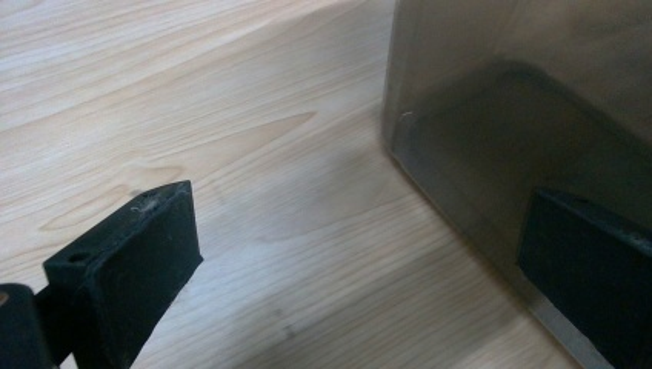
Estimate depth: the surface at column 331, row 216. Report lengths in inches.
~5.9 in

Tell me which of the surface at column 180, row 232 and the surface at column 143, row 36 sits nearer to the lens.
the surface at column 180, row 232

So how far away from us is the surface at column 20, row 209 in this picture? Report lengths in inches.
~5.8 in

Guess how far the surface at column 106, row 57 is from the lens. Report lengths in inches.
~7.8 in

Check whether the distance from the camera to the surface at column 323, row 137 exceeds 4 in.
yep

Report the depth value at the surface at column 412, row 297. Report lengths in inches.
~5.3 in

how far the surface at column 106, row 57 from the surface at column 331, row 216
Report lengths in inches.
~6.6 in

